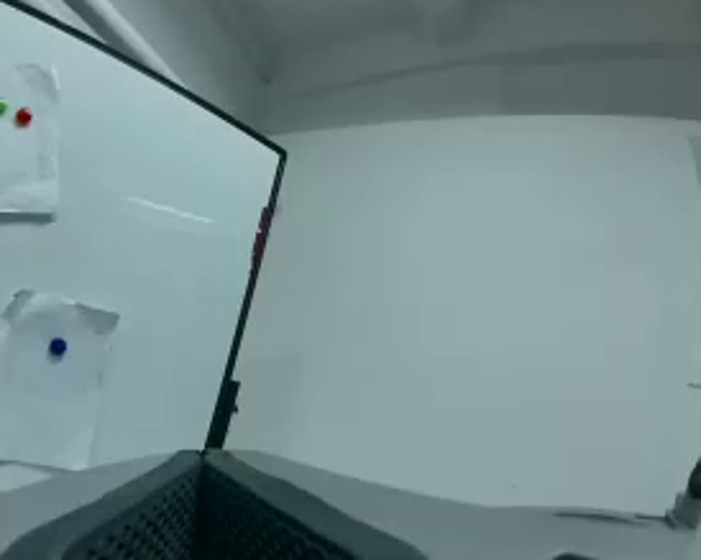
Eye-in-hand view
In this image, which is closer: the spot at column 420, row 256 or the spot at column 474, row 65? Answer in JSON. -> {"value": "spot at column 420, row 256"}
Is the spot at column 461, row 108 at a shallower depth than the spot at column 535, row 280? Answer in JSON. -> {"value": false}
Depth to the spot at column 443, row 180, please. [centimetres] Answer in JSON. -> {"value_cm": 172}
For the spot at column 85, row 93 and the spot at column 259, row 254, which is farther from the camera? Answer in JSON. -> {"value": "spot at column 259, row 254"}
